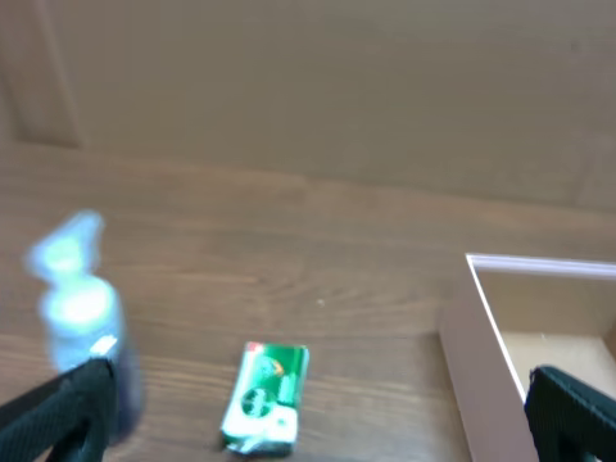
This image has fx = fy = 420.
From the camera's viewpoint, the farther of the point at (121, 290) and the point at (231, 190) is the point at (231, 190).
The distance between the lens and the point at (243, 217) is fifty-seven centimetres.
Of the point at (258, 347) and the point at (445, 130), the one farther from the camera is the point at (445, 130).
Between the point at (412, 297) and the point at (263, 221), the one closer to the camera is the point at (412, 297).
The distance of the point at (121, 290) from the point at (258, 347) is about eighteen centimetres.
